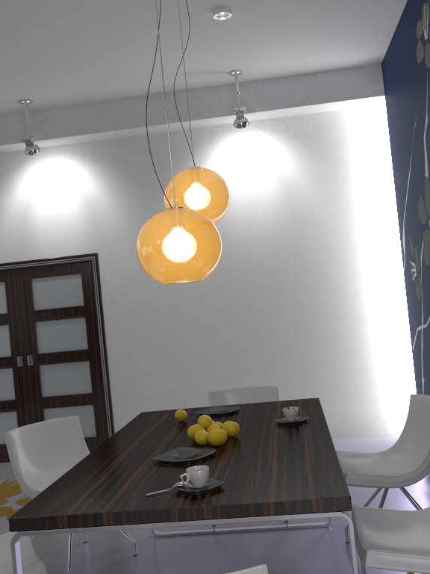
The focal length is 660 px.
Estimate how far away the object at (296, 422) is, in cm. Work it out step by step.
Endpoints: (275, 421), (309, 418)
Actual size ≈ 17.5 cm
Size in the image = √((309 − 275)² + (421 − 418)²) = 34 px
Depth = focal length × actual size ÷ size in the image = 660 × 17.5 ÷ 34 = 339.7 cm
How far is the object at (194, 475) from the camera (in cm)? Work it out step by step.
Endpoints: (180, 476), (208, 476)
Actual size ≈ 9.8 cm
Size in the image = 208 − 180 = 28 px
Depth = focal length × actual size ÷ size in the image = 660 × 9.8 ÷ 28 = 231.0 cm
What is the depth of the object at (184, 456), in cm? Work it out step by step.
Endpoints: (157, 455), (210, 455)
Actual size ≈ 22.8 cm
Size in the image = 210 − 157 = 53 px
Depth = focal length × actual size ÷ size in the image = 660 × 22.8 ÷ 53 = 283.9 cm
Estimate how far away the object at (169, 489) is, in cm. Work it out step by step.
Endpoints: (146, 496), (185, 482)
Actual size ≈ 14.9 cm
Size in the image = √((185 − 146)² + (496 − 482)²) = 41 px
Depth = focal length × actual size ÷ size in the image = 660 × 14.9 ÷ 41 = 239.9 cm
